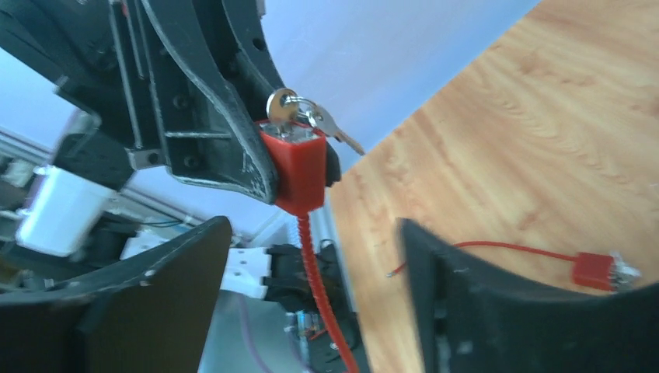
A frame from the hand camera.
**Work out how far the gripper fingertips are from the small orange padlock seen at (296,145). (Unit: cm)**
about 4.4 centimetres

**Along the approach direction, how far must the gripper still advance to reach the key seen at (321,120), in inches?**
about 0.8 inches

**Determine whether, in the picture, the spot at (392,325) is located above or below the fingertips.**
below

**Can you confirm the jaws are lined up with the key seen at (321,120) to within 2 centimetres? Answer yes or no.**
no

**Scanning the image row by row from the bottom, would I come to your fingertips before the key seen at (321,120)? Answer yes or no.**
yes

